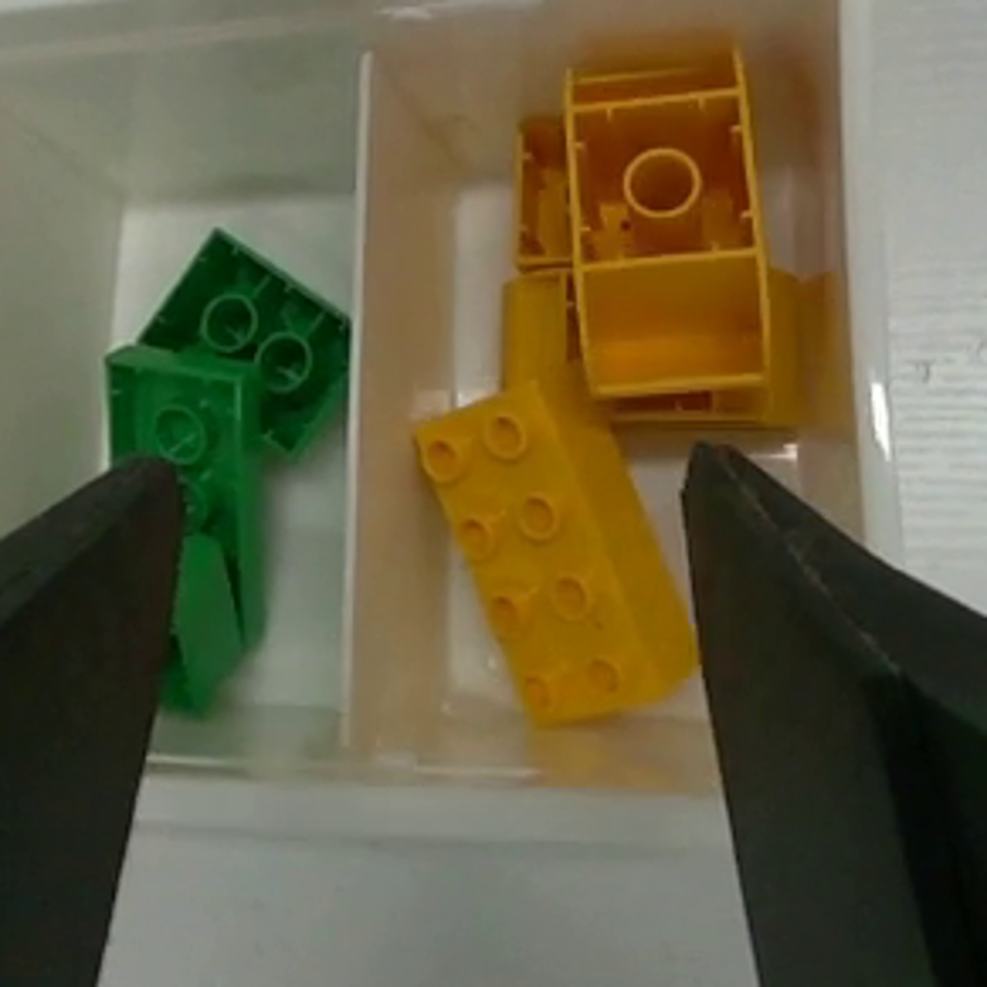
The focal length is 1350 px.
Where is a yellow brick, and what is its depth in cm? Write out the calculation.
Position in the image: (551, 527)
Endpoints: (496, 399), (627, 708)
Size in pixels = √((627 − 496)² + (708 − 399)²) = 336 px
True size ≈ 6.1 cm
Depth = focal length × true size ÷ size in pixels = 1350 × 6.1 ÷ 336 = 24.5 cm
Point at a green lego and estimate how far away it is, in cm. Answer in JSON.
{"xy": [235, 306], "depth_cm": 29.2}
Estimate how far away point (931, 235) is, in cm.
28.4
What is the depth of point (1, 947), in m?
0.097
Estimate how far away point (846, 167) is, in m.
0.197
